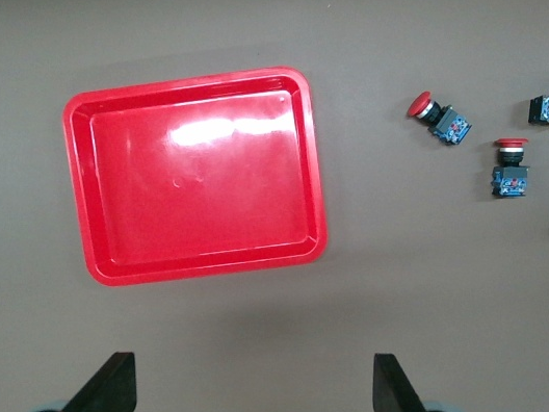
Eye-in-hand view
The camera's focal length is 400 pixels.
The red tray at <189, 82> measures 33.1 cm across.
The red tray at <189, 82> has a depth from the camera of 52.7 cm.
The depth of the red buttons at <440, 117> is 53.4 cm.
